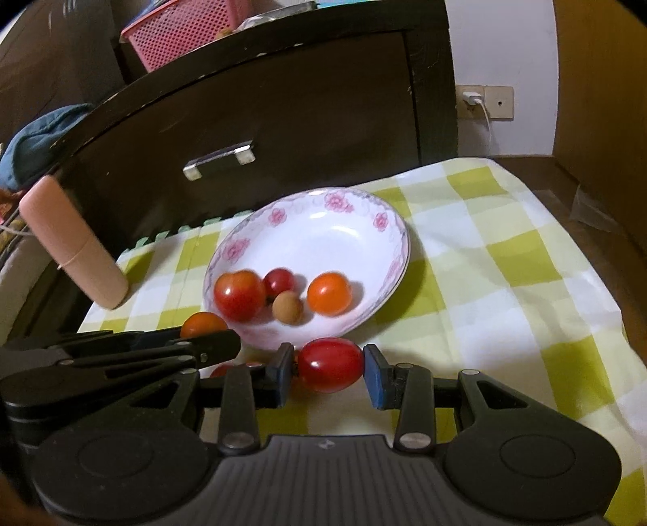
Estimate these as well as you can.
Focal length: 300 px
- Find the depth of the green-and-white checked cloth at pixel column 505, row 259.
1. 22.8cm
2. 15.7cm
- 1
- Measure how far the green-and-white checked cloth at pixel column 505, row 259 and the plate at pixel column 317, row 246 are from each other.
1. 8.9cm
2. 17.6cm
- 2
- Which is further into the scene, the dark cabinet at pixel column 283, row 113 or the small dark red tomato at pixel column 280, row 282?
1. the small dark red tomato
2. the dark cabinet
- 2
- For my depth test, please say which of the tan round fruit at pixel column 287, row 307 and the plate at pixel column 317, row 246 is the farther object.
1. the tan round fruit
2. the plate
- 2
- What is the distance between the camera and the pink ribbed cylinder at pixel column 72, row 243?
1. 48.6cm
2. 24.8cm
3. 95.3cm
4. 186.7cm
- 2
- What is the distance between the camera and the large red tomato at pixel column 239, row 295?
1. 48.6cm
2. 22.1cm
- 2
- depth of the spot at pixel column 238, row 285
1. 64.9cm
2. 45.4cm
3. 22.2cm
4. 31.8cm
- 3
